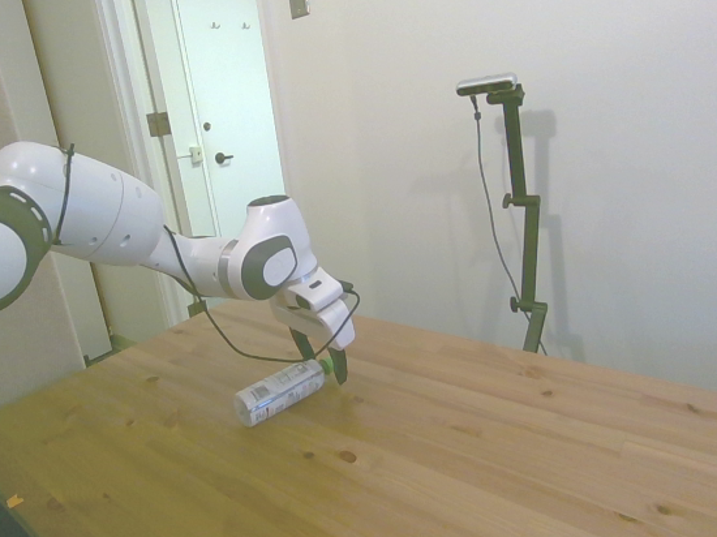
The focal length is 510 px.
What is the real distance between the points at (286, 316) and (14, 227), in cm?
55.5
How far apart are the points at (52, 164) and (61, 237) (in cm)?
7.3
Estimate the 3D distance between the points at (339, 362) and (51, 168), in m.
0.55
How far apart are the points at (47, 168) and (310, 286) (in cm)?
43.3
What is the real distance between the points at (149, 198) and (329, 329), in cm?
35.7
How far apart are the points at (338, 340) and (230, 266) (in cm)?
21.1
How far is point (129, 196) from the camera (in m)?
0.56
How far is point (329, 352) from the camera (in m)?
0.87
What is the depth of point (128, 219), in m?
0.55
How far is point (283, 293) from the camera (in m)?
0.83
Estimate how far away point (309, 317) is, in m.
0.86
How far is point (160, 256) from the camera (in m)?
0.73
